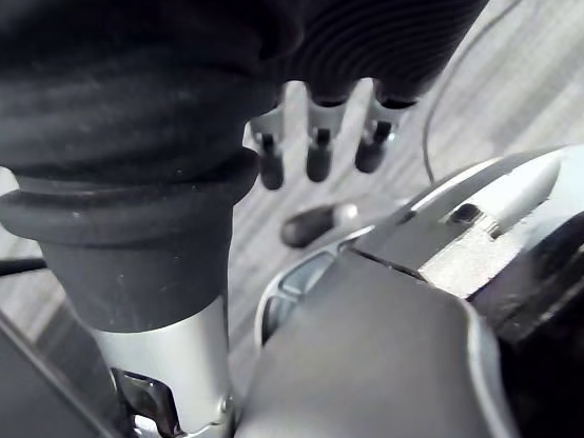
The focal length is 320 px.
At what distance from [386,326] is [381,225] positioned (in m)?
0.056

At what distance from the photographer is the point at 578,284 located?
6.2 cm

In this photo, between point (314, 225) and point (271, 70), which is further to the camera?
point (314, 225)

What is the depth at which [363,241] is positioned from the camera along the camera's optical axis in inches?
4.69

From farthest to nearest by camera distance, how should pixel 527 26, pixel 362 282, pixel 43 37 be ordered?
1. pixel 527 26
2. pixel 362 282
3. pixel 43 37

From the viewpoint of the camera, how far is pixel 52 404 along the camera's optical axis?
0.397 meters

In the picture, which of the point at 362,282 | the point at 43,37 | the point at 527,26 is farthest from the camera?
the point at 527,26

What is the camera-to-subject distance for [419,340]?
0.218ft

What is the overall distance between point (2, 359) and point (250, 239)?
0.375 meters

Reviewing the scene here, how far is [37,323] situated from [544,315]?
940 mm

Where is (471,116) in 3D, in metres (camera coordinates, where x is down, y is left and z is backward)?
(-0.162, -0.284, -0.509)

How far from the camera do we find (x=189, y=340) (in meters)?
0.065

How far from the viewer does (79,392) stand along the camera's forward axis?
439 mm

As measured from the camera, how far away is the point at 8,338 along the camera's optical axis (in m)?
0.426

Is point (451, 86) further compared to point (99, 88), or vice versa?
point (451, 86)

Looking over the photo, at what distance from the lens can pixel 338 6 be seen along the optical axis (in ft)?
0.230

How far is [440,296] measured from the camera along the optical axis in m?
0.073

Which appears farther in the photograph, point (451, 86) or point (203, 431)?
point (451, 86)

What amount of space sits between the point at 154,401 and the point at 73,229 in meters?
0.045

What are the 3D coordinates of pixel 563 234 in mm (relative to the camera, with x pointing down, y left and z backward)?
(4, -66, -77)

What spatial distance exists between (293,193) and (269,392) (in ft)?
1.642

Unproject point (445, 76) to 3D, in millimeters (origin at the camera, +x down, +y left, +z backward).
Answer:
(-227, -244, -513)

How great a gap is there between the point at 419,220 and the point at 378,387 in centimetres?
5.9
